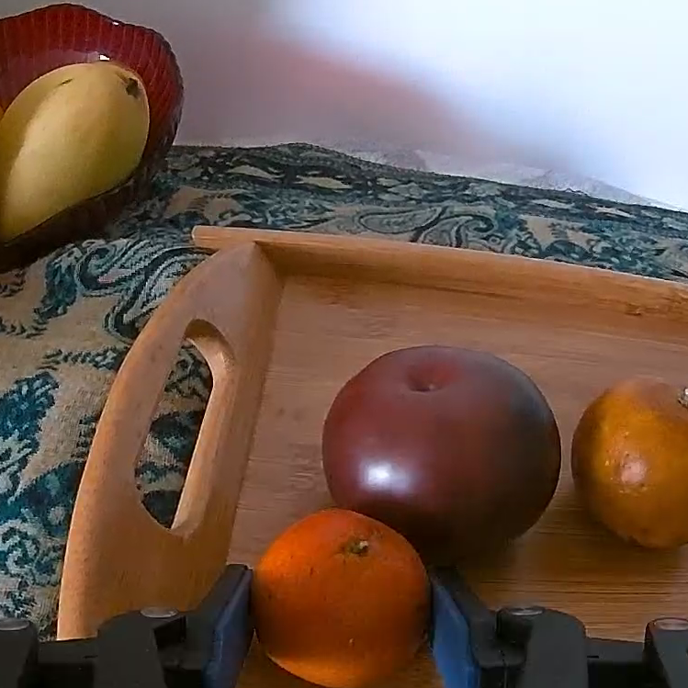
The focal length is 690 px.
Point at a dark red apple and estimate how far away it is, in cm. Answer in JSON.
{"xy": [441, 448], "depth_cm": 16.8}
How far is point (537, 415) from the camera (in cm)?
17.9
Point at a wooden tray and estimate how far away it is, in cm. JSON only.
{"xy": [579, 297], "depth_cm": 30.3}
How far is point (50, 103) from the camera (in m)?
0.29
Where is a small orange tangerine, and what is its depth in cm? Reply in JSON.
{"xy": [340, 609], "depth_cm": 13.1}
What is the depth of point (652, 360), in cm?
27.9
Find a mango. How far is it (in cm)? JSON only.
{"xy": [69, 145], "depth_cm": 29.8}
